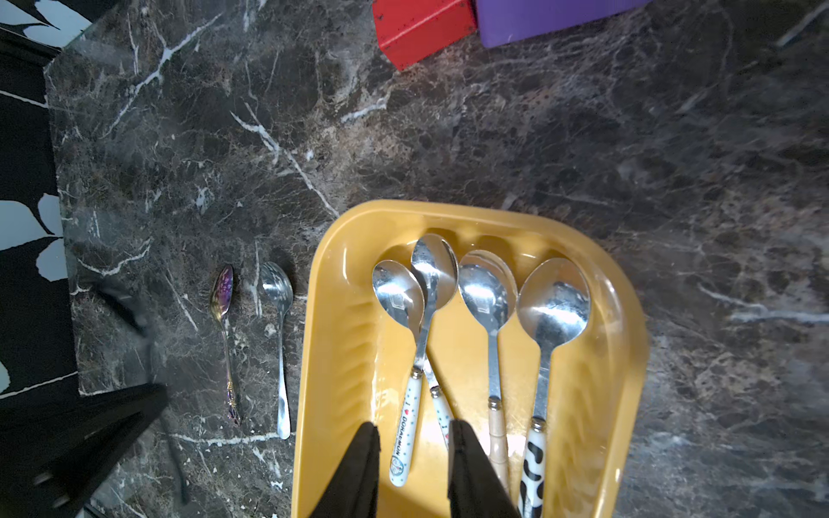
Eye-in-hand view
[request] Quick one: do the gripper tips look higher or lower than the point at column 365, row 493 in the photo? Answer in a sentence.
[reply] In the photo, the gripper tips appear higher than the point at column 365, row 493.
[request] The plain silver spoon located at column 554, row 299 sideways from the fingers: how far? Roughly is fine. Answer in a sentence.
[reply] Centering the tool tip on the plain silver spoon located at column 554, row 299 calls for a sideways translation of 3 inches to the right.
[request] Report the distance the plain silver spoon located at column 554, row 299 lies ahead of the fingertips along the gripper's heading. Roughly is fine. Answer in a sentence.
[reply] The axial distance from the jaws to the plain silver spoon located at column 554, row 299 is 3 inches.
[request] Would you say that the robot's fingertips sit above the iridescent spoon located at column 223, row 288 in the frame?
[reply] No.
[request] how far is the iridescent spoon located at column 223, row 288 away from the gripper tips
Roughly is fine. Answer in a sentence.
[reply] From the fingertips, the distance to the iridescent spoon located at column 223, row 288 comes to 11 inches.
